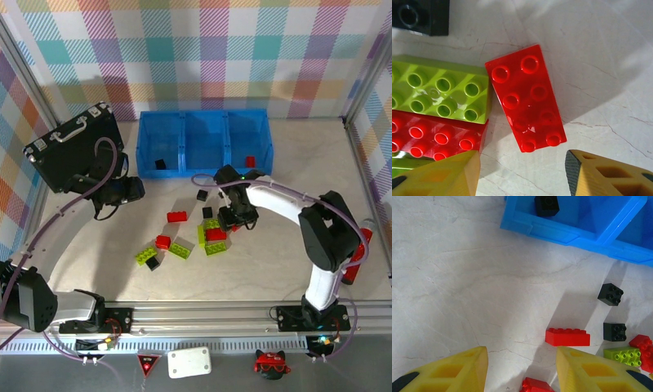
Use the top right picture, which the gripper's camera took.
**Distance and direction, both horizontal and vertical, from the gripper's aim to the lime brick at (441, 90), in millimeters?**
45 mm left and 37 mm up in the gripper's own frame.

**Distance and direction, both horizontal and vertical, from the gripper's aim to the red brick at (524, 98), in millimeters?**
1 mm right and 32 mm up in the gripper's own frame.

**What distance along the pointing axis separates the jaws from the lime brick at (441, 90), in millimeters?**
Roughly 13 mm.

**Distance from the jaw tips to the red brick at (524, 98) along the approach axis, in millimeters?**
Approx. 14 mm.

